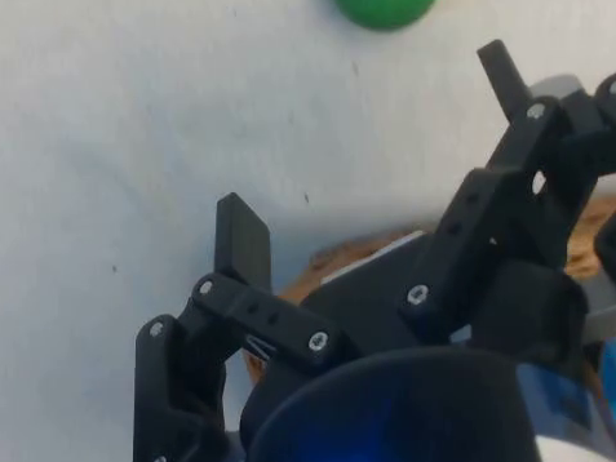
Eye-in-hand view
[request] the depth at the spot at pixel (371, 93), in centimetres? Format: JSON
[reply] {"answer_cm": 35.8}
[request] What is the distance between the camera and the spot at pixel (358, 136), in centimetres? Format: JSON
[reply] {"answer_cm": 37.0}
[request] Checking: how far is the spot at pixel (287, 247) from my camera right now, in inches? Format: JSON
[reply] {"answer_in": 16.0}
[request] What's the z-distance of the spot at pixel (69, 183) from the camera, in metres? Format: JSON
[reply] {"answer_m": 0.387}
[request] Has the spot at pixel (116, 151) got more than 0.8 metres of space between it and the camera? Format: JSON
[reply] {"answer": false}
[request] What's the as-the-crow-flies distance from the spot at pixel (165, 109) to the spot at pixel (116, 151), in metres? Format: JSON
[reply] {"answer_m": 0.035}
